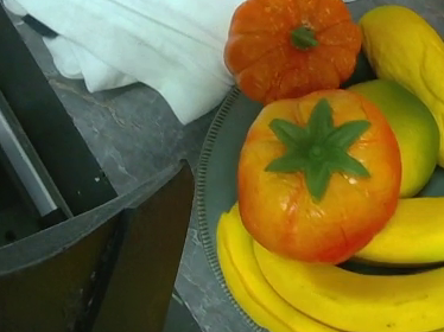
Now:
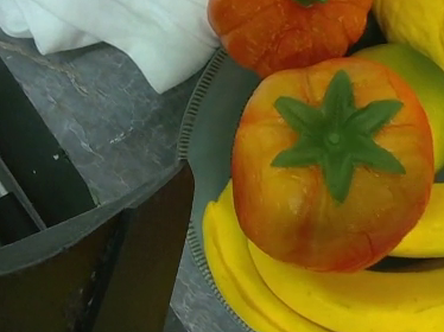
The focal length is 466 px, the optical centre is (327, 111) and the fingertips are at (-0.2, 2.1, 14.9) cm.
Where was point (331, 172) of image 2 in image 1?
[312, 177]
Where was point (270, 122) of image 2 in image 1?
[266, 139]
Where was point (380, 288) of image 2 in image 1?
[363, 284]
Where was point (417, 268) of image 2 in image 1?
[401, 273]
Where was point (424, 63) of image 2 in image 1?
[404, 95]
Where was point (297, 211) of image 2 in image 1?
[285, 208]
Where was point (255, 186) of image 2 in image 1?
[253, 189]
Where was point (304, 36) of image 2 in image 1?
[302, 73]
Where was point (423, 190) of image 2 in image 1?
[389, 192]
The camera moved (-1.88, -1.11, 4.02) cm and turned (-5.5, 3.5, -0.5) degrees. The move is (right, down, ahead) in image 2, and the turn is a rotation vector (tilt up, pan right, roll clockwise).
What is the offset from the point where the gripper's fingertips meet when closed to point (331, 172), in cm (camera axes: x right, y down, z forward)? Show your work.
Same point in image 1: (312, 177)
Lens distortion: small
Corrected for the turn = (312, 177) rotated by (5.5, -3.5, 0.5) degrees = (283, 132)
Shift in x = 283 - 331 = -48 px
Pixels from centre = 283 - 327 = -44 px
Depth = (focal length × move right - pixels from centre × move ahead) / shift = (466 × (-1.88) - (-44) × 4.02) / (-48) = (-876.08 - (-176.88)) / (-48) = -699.2 / (-48) = 14.6 cm
Right of the camera = (x - centre x) × depth / focal length = (331 - 327) × 14.6 / 466 = 0.1 cm
Down from the camera = (y - centre y) × depth / focal length = (172 - 111) × 14.6 / 466 = 1.9 cm
Offset = (right, down, depth) - fingertips = (0.1, 1.9, 14.6) - (-0.2, 2.1, 14.9) = (0.3, -0.2, -0.3) cm
Would the fingertips close on that exact spot? yes
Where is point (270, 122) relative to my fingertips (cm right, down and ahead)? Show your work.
Same point in image 1: (266, 139)
Lens distortion: small
Corrected for the turn = (266, 139) rotated by (5.5, -3.5, 0.5) degrees = (237, 94)
Shift in x = 237 - 270 = -33 px
Pixels from centre = 237 - 327 = -90 px
Depth = (focal length × move right - pixels from centre × move ahead) / shift = (466 × (-1.88) - (-90) × 4.02) / (-33) = (-876.08 - (-361.8)) / (-33) = -514.28 / (-33) = 15.6 cm
Right of the camera = (x - centre x) × depth / focal length = (270 - 327) × 15.6 / 466 = -1.9 cm
Down from the camera = (y - centre y) × depth / focal length = (122 - 111) × 15.6 / 466 = 0.4 cm
Offset = (right, down, depth) - fingertips = (-1.9, 0.4, 15.6) - (-0.2, 2.1, 14.9) = (-1.7, -1.7, 0.7) cm
Would the fingertips close on that exact spot? no
